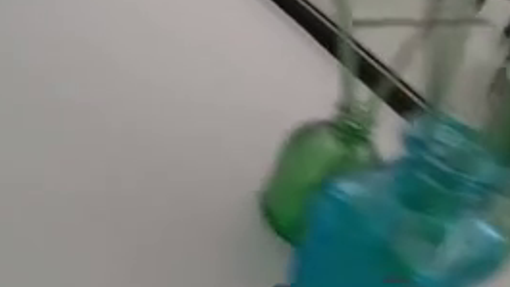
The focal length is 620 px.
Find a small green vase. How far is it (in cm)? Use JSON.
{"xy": [326, 149], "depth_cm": 34.7}
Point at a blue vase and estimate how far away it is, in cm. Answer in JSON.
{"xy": [403, 230], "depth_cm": 25.1}
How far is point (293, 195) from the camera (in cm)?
35.4
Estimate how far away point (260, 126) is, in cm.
44.5
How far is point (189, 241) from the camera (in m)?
0.339
